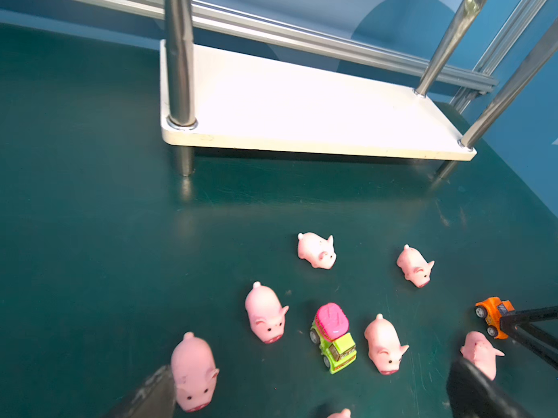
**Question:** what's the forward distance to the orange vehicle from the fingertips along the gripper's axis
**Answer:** 183 mm

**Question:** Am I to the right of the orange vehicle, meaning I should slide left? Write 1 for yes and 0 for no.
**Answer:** 0

